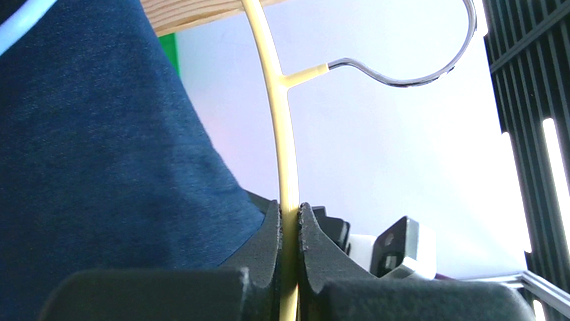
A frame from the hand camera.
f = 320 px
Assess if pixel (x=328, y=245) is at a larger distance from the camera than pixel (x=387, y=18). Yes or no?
no
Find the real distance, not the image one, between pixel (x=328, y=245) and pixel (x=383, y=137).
33.2 in
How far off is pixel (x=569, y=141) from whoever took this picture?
85.2 in
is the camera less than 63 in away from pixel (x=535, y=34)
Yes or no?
no
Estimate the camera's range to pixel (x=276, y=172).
37.7 in
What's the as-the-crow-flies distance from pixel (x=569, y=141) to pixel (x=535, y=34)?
31.8 in
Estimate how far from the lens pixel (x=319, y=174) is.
36.5 in
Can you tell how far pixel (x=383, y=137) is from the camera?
35.1 in
